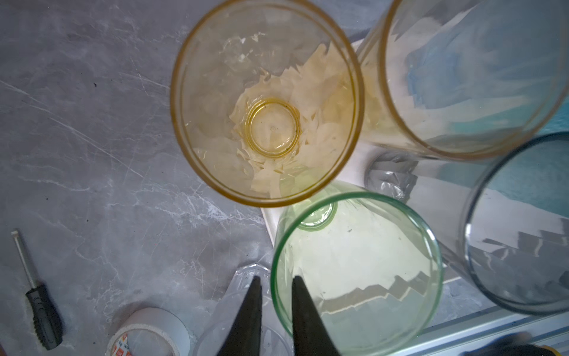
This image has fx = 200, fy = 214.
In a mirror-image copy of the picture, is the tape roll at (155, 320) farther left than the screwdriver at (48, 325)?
yes

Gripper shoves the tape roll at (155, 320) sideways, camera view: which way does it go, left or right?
left

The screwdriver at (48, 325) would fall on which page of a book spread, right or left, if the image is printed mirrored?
right

